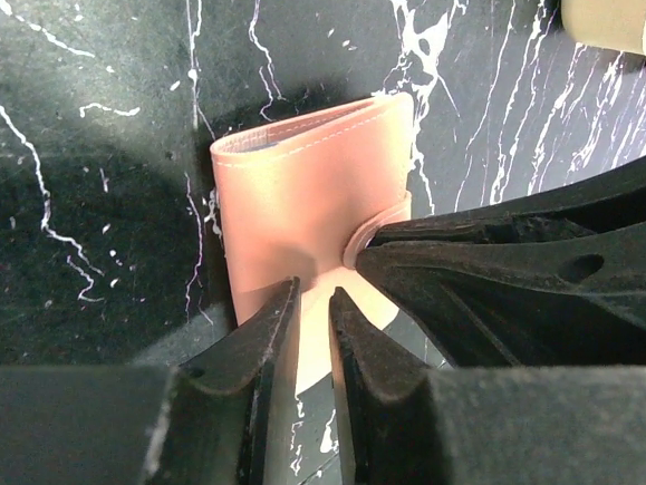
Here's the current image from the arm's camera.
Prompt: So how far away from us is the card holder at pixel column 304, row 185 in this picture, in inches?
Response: Close to 5.0in.

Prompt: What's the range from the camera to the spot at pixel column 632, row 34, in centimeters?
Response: I'd say 20.2cm.

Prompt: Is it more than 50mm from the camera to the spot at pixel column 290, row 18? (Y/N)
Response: Y

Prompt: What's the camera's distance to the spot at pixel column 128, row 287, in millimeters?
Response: 122mm or so.

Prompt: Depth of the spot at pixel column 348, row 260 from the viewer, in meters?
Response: I'd estimate 0.158m.

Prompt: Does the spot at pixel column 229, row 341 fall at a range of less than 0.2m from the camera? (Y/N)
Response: Y

